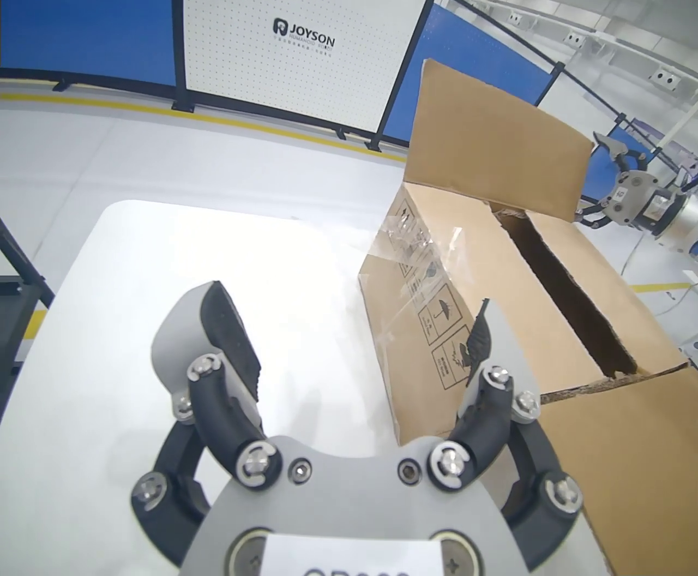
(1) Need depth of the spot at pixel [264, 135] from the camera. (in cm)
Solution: 183.2 centimeters
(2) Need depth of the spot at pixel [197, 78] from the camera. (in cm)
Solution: 161.6 centimeters
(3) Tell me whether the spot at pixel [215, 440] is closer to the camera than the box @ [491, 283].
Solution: yes
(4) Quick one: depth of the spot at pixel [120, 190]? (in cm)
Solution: 109.4 centimeters
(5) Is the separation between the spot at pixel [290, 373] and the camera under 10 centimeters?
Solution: no
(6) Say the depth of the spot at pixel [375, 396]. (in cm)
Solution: 29.4 centimeters
